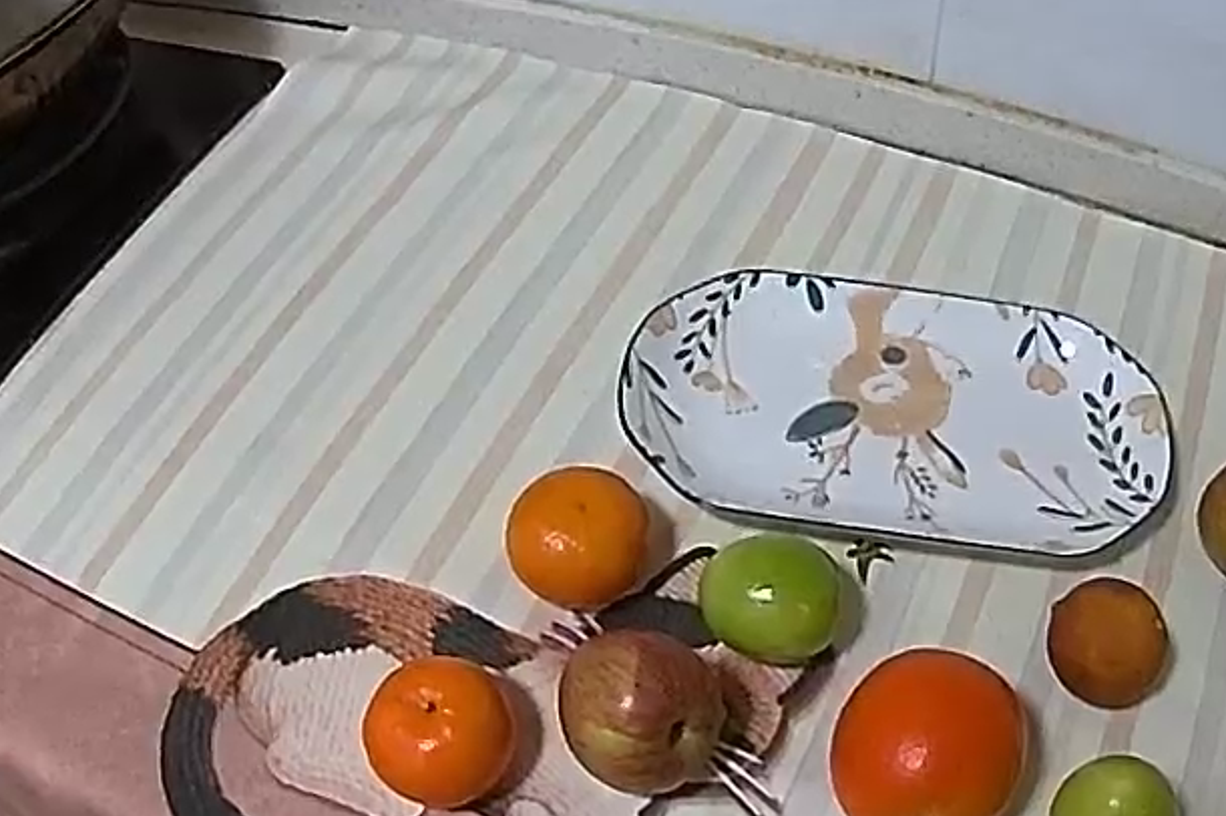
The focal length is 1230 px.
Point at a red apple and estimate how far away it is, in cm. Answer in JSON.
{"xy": [638, 708], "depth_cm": 46.7}
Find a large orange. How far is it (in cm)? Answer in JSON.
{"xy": [929, 748], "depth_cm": 45.3}
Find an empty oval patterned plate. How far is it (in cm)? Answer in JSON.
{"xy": [899, 406], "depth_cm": 61.7}
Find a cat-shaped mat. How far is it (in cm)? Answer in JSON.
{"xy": [332, 694], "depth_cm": 53.2}
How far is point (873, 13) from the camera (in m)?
0.69
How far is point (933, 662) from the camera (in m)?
0.48
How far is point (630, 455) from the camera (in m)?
0.61
